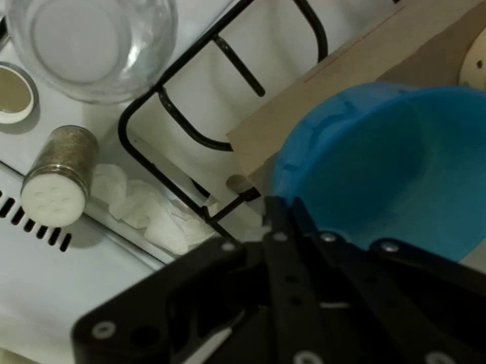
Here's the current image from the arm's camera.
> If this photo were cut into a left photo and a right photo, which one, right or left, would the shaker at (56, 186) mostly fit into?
Left.
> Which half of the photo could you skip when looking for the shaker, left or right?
Right.
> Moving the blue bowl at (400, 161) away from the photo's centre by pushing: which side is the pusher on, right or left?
Left.
